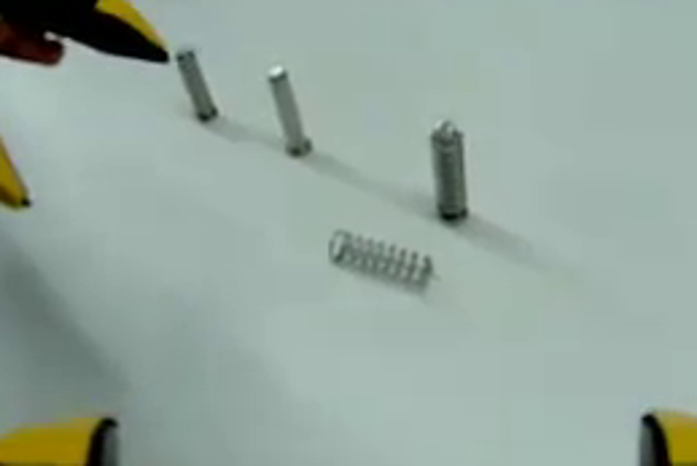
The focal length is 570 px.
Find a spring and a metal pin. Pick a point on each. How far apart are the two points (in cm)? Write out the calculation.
Spring: pixel (356, 251), depth: about 28.3 cm
Metal pin: pixel (297, 138), depth: about 34.7 cm
Offset in the image plane: about 7.1 cm
Depth offset = 34.7 - 28.3 = 6.4 cm
Total distance = sqrt(offset in the image plane^2 + depth offset^2) = sqrt(7.1^2 + 6.4^2) = 9.6 cm
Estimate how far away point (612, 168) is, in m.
0.305
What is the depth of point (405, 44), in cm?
43.5
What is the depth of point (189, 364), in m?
0.248
